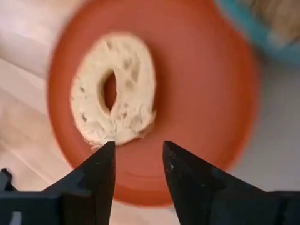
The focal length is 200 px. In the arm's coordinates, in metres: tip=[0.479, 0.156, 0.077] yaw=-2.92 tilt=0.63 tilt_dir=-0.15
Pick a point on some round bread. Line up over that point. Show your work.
Round bread: at (114, 87)
Where the gripper would land: (180, 126)
Gap right in the image ≈ -0.062 m
Gap up in the image ≈ 0.030 m
Image right, in the arm's axes = (cos(yaw), sin(yaw)) = (cos(-2.92), sin(-2.92)) = (-0.976, -0.220)
Image up, in the arm's axes = (-sin(yaw), cos(yaw)) = (0.220, -0.976)
Move = gap right × image right + gap up × image up = -0.062 × (-0.976, -0.220) + 0.030 × (0.220, -0.976) = (0.067, -0.016) m
Target = tip + move = (0.479, 0.156) + (0.067, -0.016) = (0.546, 0.140) m
Length of the move = √(0.067² + (-0.016)²) = 0.069 m
Already lined up (within 0.02 m)? 0.069 ≥ 0.02, so no
